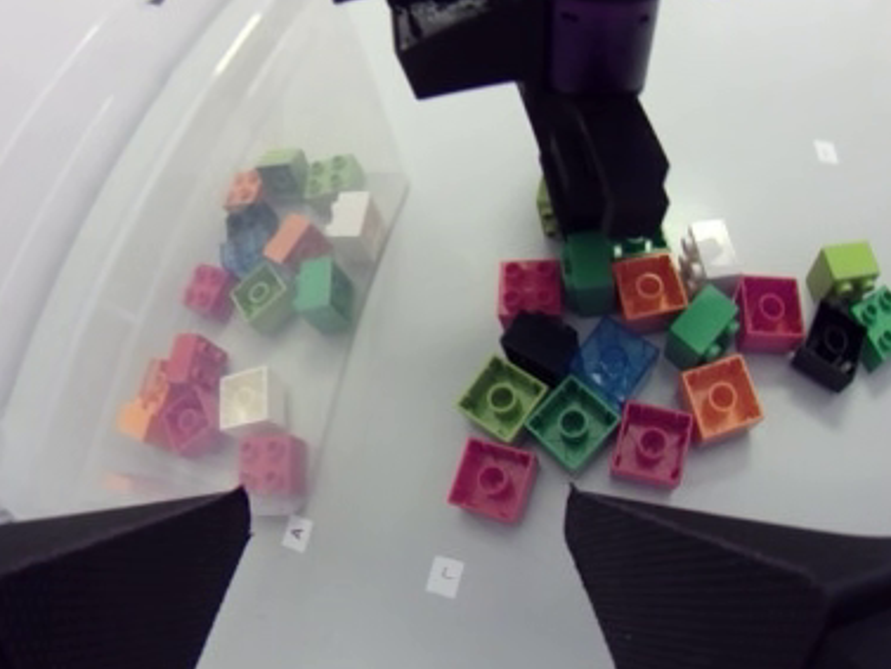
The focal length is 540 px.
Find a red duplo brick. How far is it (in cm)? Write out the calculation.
Position in the image: (530, 294)
Endpoints: (499, 294), (561, 294)
Span in pixels = 561 - 499 = 62 px
Real span: about 3.0 cm
Distance = focal length * real span / span in pixels = 540 * 3.0 / 62 = 26.1 cm
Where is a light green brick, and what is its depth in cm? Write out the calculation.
Position in the image: (324, 287)
Endpoints: (323, 256), (323, 332)
Span in pixels = 332 - 256 = 76 px
Real span: about 3.8 cm
Distance = focal length * real span / span in pixels = 540 * 3.8 / 76 = 27.0 cm
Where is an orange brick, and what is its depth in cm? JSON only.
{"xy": [646, 275], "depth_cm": 23.7}
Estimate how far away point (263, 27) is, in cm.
15.8
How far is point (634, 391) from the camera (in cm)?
22.5
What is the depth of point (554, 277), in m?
0.256
